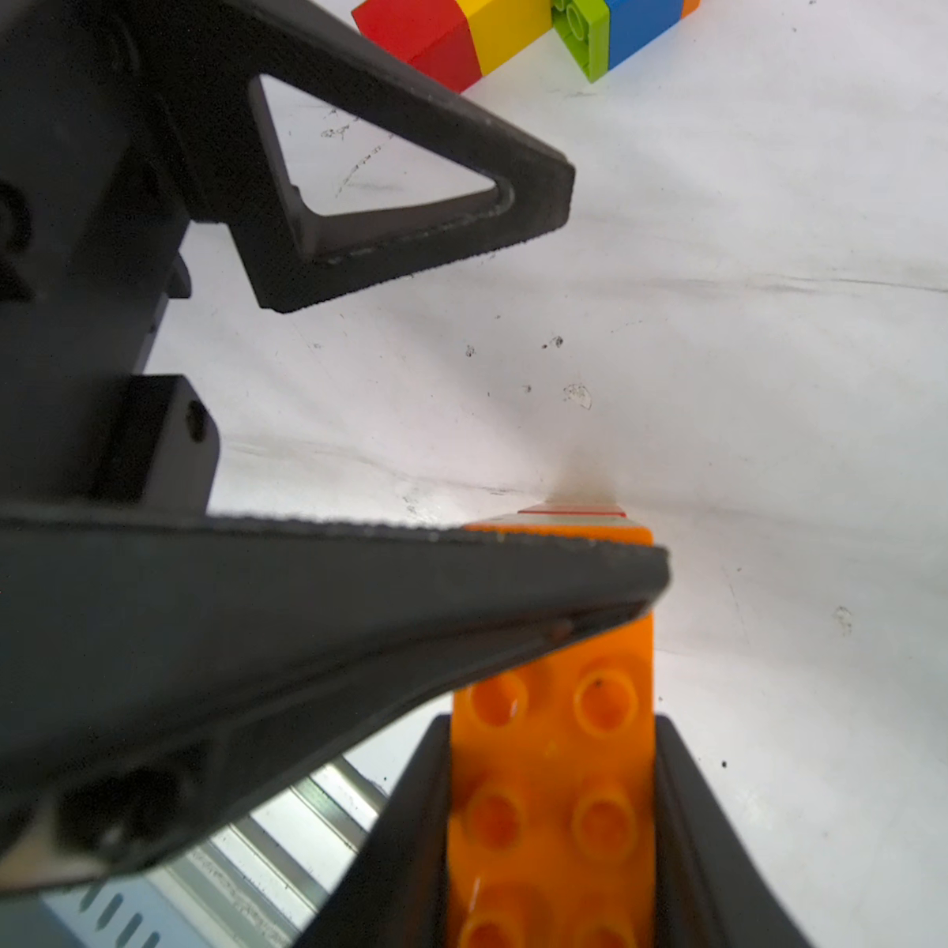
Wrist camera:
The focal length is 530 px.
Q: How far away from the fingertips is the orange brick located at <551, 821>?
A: 0.021 m
